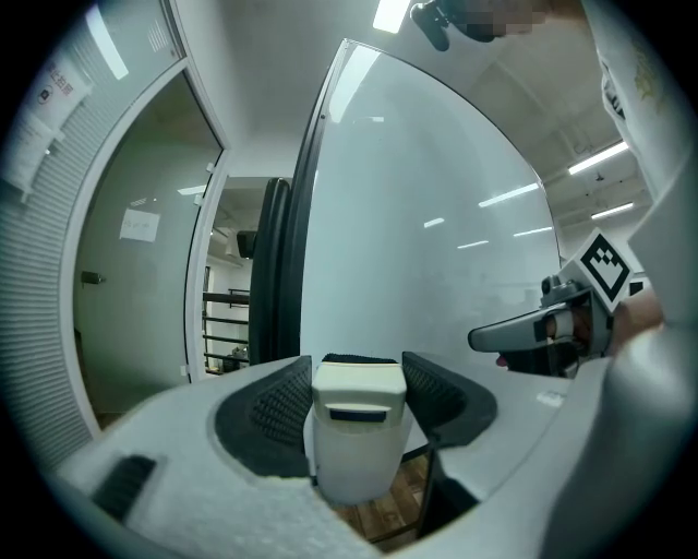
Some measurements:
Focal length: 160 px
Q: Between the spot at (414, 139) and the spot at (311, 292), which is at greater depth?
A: The spot at (414, 139).
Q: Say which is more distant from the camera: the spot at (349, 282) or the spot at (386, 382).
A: The spot at (349, 282).
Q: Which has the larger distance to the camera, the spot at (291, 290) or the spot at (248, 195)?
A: The spot at (248, 195).
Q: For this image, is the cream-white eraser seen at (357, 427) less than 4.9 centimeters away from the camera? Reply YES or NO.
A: NO.
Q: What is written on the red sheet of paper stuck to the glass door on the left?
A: The sheet on the door is white, not red.
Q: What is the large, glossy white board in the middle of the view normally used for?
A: It is normally used for writing or drawing on with markers that can be wiped off.
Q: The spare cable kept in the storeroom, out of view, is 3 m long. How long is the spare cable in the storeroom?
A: 3 m
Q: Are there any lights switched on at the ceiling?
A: Yes, several long ceiling lights are on.
